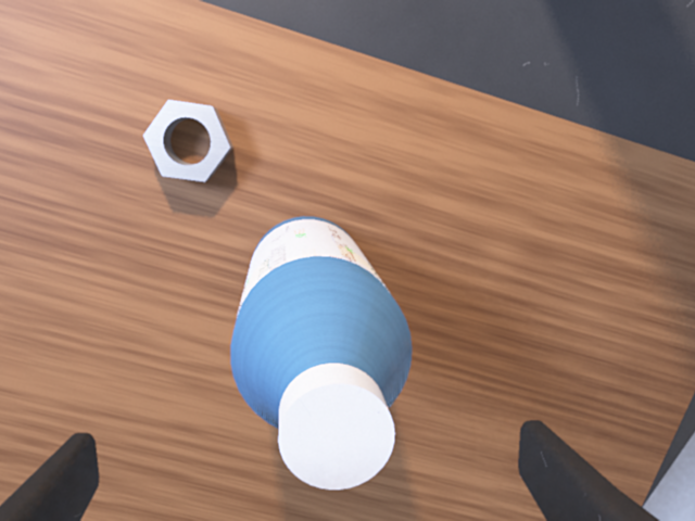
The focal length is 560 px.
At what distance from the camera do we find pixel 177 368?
331mm

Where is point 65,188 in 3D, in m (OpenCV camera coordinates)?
(-0.156, -0.040, 0.302)

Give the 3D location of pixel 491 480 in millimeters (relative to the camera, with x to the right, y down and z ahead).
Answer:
(92, 142, 370)

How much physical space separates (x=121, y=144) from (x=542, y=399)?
29.4 cm

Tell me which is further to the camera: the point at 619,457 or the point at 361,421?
the point at 619,457

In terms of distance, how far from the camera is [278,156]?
31.2 cm

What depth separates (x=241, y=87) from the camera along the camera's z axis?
302mm

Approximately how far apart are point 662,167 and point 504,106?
0.101 metres

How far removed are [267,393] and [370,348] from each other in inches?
1.37

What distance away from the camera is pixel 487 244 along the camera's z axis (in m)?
0.336

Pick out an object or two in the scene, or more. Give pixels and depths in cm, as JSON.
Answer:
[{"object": "bottle", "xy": [318, 335], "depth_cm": 16.9}, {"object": "nut", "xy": [164, 147], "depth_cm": 28.6}]

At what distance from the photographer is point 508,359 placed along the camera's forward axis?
35.3 cm

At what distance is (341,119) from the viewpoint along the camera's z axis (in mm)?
311

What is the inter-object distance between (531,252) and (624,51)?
12.1 centimetres

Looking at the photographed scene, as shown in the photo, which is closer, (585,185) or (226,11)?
(226,11)

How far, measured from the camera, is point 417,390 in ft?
1.151

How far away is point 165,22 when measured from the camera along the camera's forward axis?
0.290 meters

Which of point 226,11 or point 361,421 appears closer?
point 361,421
